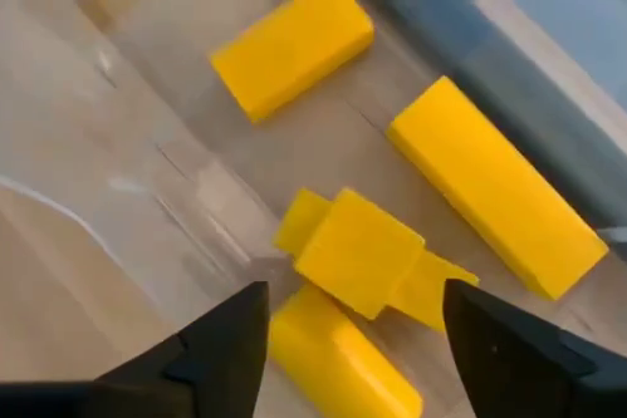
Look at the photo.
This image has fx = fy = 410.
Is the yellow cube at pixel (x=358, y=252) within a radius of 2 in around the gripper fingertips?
yes
